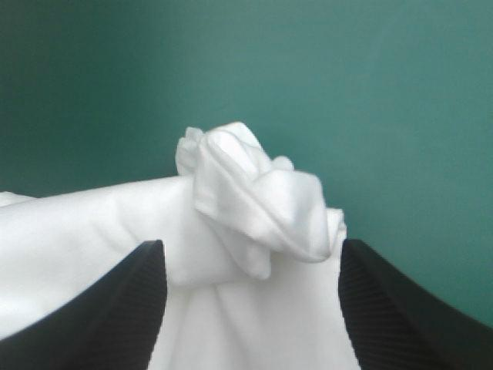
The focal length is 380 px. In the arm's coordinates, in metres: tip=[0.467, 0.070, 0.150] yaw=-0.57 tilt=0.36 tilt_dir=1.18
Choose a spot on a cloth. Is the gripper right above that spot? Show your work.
Cloth: pixel (247, 229)
Where the gripper would land: (250, 267)
Gap right in the image ≈ -0.001 m
Gap up in the image ≈ 0.014 m
Image right, in the arm's axes = (cos(yaw), sin(yaw)) = (cos(-0.57), sin(-0.57)) = (0.842, -0.540)
Image up, in the arm's axes = (-sin(yaw), cos(yaw)) = (0.540, 0.842)
Move = gap right × image right + gap up × image up = -0.001 × (0.842, -0.540) + 0.014 × (0.540, 0.842) = (0.007, 0.012) m
Target = tip + move = (0.467, 0.070) + (0.007, 0.012) = (0.474, 0.082) m
Length of the move = √(0.007² + 0.012²) = 0.014 m
Lined up (within 0.02 m)? 0.014 < 0.02, so yes
